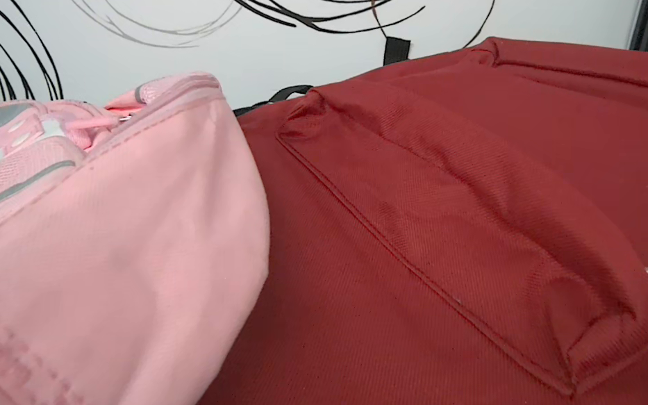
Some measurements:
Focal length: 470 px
How far back from the lens is pixel (521, 89)? In centimeters, please. Answer in JSON. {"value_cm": 26.9}
What's the distance from my viewpoint to pixel (393, 269)? In centimeters, please. Answer in JSON. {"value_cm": 18.8}
From where the camera sits, does pixel (624, 99) lie nearer than pixel (383, 226)? Answer in JSON. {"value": false}
What's the z-distance of pixel (604, 114) from the camera? In centimeters, please. Answer in JSON. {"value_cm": 23.8}
